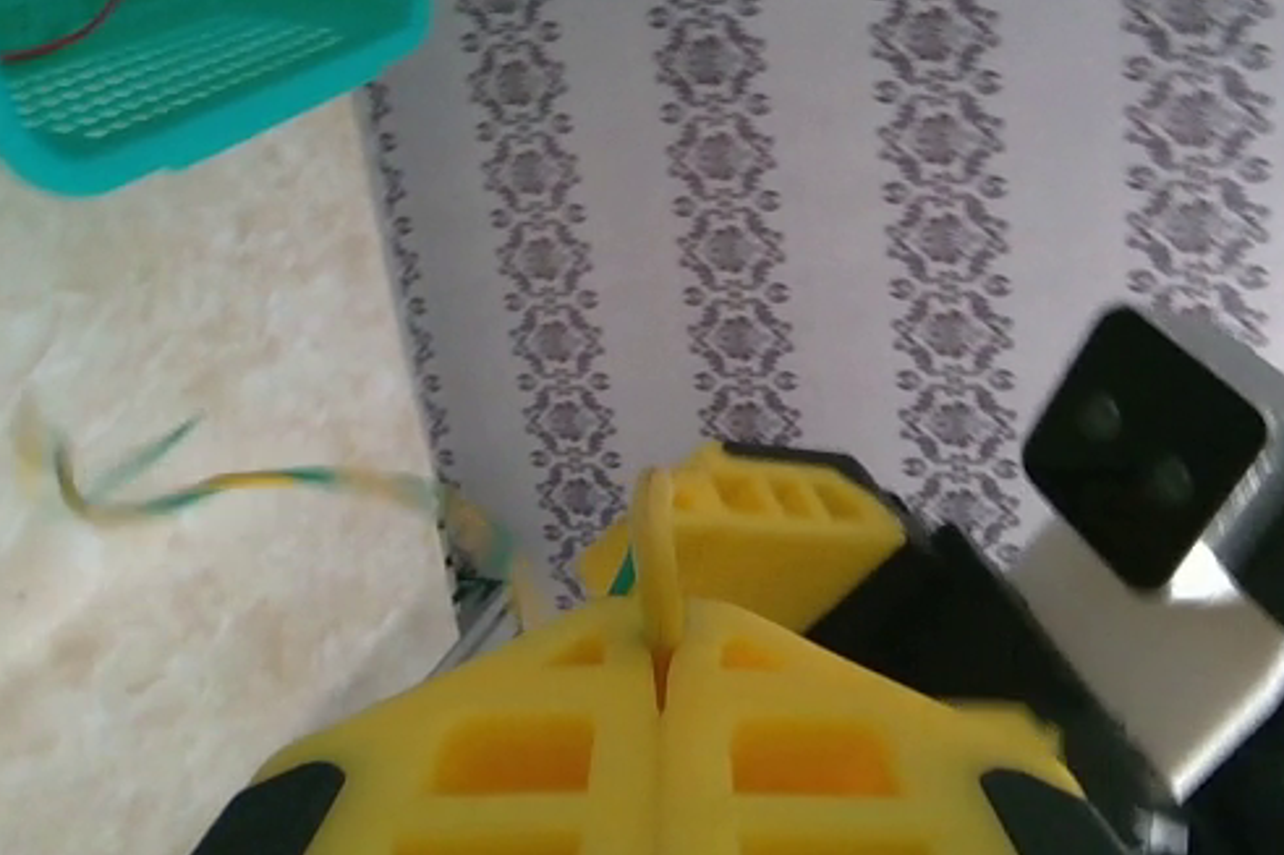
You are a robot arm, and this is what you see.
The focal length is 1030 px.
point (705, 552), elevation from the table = 0.331m.
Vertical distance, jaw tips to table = 0.353m.
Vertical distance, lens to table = 0.386m.
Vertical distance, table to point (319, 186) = 0.000m.
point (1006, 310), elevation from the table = 0.370m.
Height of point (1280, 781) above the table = 0.431m.
